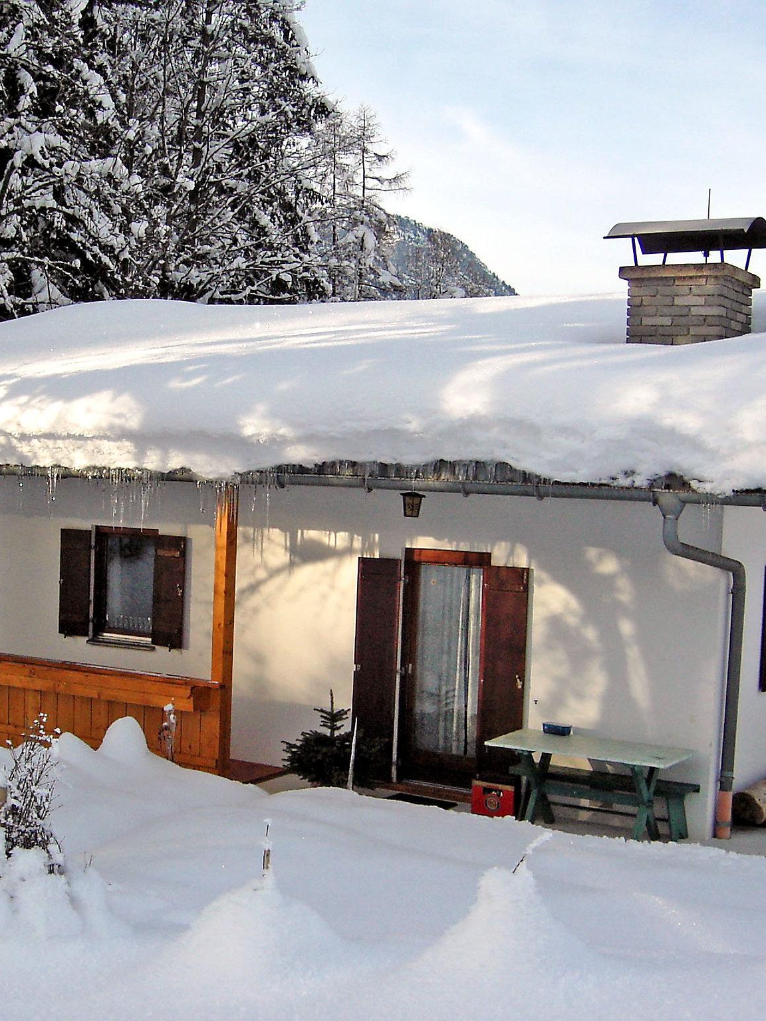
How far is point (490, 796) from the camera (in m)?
7.609
